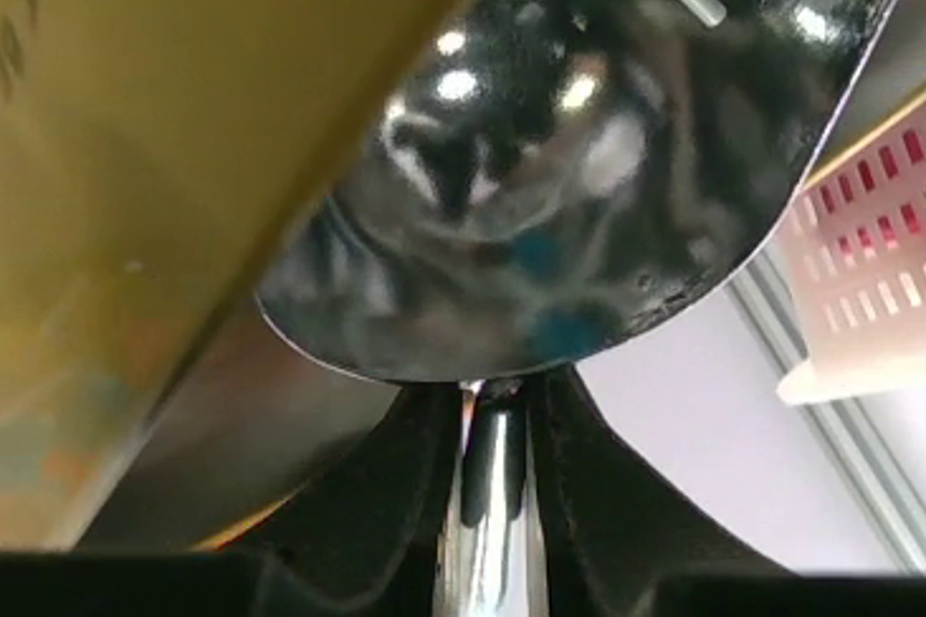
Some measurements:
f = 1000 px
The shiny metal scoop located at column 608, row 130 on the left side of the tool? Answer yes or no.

no

